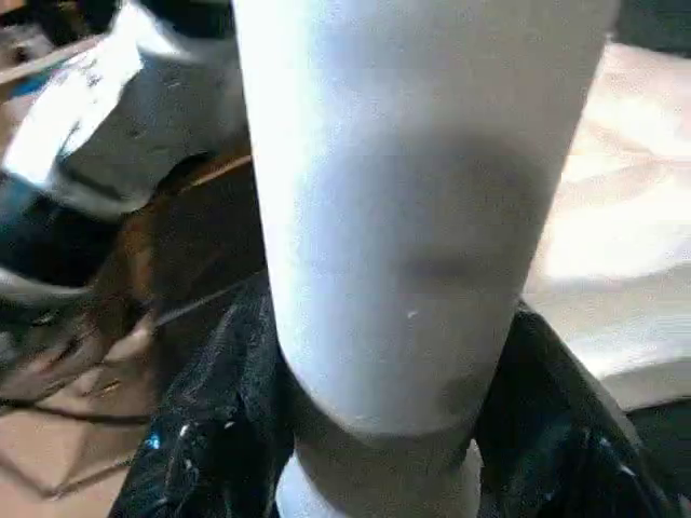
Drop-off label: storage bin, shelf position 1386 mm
Q1. Work out how far point (x=490, y=437) is from the camera's viewpoint. Give it in cm.
A1. 8.0 centimeters

Q2. Is point (x=357, y=335) in excess of 8.2 centimeters from the lens? Yes or no?
A2. no

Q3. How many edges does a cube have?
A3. Twelve edges

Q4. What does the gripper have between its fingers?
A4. It has a smooth white cylindrical object between its dark fingers.

Q5. Along the viewing direction, how far away is the tube at (x=410, y=217) in cm?
A5. 5.0 centimeters

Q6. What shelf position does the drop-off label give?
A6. The label gives a shelf position of 1386 mm.

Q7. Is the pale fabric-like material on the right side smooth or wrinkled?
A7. It looks wrinkled, with soft folds.

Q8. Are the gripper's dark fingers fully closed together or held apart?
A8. Held apart, partly open

